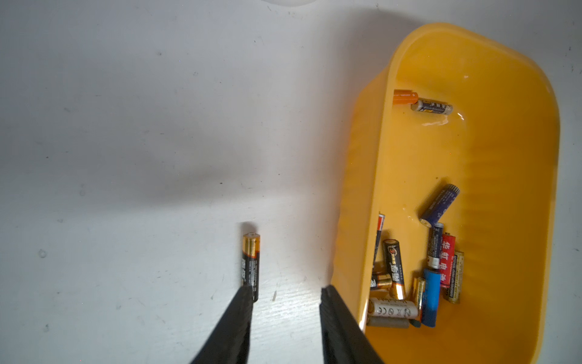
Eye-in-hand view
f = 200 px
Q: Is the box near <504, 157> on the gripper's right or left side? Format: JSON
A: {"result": "right"}
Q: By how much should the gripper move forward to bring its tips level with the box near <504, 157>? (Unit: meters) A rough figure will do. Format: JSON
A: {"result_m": 0.12}
